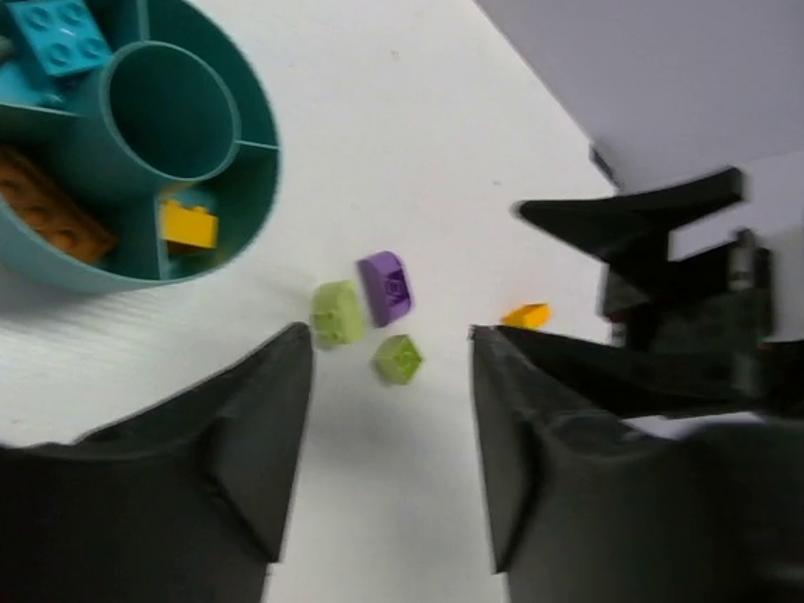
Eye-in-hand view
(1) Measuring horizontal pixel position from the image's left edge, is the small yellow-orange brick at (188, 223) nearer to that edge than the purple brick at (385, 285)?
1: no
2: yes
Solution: 2: yes
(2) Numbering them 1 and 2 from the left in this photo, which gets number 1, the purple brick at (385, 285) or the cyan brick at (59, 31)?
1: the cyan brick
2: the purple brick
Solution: 1: the cyan brick
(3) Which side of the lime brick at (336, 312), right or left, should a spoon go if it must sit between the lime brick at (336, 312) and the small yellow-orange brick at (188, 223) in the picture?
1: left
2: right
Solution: 1: left
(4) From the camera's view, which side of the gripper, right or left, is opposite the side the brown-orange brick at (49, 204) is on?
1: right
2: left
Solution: 1: right
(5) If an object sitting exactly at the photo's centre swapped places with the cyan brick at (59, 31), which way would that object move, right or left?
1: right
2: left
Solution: 2: left
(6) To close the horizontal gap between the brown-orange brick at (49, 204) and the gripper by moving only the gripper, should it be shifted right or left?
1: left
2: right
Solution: 1: left
